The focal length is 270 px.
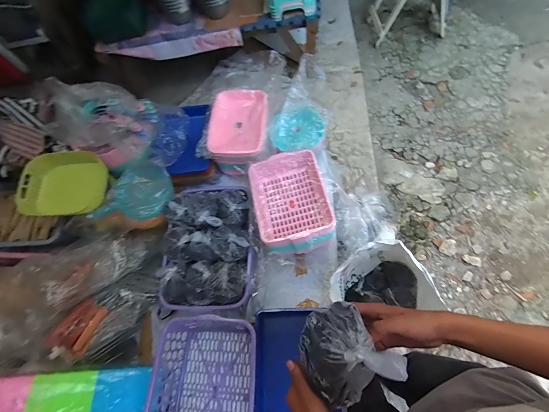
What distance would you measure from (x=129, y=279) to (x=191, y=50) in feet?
4.71

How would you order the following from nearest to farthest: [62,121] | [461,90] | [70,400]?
[70,400] < [62,121] < [461,90]

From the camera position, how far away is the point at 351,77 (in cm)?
178.5

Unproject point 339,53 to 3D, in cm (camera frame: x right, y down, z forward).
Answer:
(45.0, -105.3, 188.3)

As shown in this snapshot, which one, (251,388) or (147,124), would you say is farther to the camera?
(147,124)

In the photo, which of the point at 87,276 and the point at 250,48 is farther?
the point at 250,48

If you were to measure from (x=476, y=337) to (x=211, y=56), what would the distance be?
2075mm

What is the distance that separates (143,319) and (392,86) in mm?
1890

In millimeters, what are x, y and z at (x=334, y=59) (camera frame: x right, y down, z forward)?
(401, -987, 1825)

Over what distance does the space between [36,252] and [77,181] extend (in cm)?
30.9

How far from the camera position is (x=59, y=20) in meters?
1.84

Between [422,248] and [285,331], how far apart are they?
0.90 m

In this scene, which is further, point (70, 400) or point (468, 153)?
point (468, 153)

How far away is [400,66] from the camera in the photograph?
1.80 meters

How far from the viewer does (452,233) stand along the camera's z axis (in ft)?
4.66

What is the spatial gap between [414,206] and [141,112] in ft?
4.51

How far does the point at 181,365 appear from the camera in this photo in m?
0.93

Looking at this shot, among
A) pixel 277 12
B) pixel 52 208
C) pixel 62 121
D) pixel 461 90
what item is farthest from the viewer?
pixel 461 90

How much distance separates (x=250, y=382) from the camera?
34.32 inches

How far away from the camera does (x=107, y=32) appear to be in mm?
1596

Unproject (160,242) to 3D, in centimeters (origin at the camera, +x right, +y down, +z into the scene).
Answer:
(-44.8, 14.4, 106.9)

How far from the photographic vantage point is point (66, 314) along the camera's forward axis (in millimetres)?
828

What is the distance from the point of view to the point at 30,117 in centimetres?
114.3
